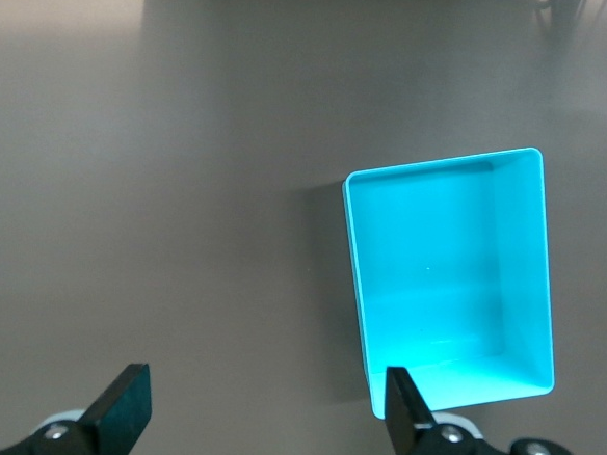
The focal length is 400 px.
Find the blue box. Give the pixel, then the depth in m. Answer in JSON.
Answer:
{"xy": [446, 290], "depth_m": 0.594}

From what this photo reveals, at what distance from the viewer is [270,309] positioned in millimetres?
587

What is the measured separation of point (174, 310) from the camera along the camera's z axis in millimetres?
581

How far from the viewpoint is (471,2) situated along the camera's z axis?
0.549 metres

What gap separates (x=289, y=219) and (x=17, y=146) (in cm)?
39.1

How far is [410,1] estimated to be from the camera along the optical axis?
0.546m

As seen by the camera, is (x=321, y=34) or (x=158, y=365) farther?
(x=158, y=365)

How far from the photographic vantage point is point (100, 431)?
113 mm

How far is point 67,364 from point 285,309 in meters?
0.333

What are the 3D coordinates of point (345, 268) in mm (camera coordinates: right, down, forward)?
(61, 59, 584)

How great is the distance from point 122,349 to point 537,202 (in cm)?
60.1

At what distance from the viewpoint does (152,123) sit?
0.550 meters

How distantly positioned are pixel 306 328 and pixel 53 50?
521 mm

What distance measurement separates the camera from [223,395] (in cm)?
59.9

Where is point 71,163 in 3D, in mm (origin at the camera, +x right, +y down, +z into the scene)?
(-324, -89, 552)

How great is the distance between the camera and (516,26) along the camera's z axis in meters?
0.555
